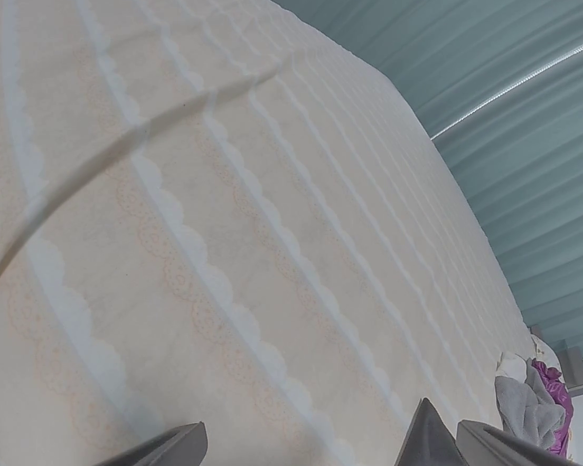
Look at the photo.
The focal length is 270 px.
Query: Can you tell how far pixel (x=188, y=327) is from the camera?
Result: 139 millimeters, roughly.
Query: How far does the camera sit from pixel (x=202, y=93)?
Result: It's about 236 millimeters away.
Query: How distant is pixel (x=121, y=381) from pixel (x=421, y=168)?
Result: Roughly 745 millimeters in a straight line.
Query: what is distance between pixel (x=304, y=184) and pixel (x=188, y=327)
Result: About 182 millimeters apart.
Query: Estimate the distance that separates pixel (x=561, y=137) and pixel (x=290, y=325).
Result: Somewhere around 1667 millimeters.
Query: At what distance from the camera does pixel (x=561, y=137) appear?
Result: About 983 millimeters.
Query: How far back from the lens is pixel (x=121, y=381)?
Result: Somewhere near 105 millimeters.
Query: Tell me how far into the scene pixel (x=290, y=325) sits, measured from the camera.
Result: About 181 millimeters from the camera.
